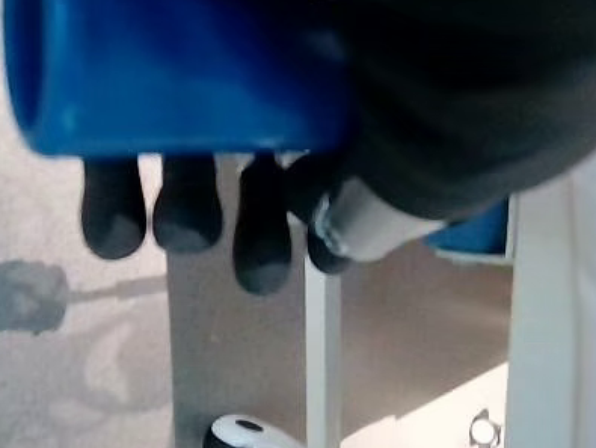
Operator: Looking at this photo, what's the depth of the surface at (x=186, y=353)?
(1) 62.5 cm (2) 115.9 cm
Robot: (1)
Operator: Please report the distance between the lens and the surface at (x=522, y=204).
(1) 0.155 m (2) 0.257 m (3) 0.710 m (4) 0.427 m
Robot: (2)
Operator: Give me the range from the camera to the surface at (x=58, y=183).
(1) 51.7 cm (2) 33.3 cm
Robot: (1)
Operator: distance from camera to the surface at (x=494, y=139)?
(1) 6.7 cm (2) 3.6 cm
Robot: (1)
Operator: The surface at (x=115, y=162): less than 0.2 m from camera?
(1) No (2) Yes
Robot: (2)
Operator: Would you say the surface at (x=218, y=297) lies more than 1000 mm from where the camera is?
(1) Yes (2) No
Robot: (2)
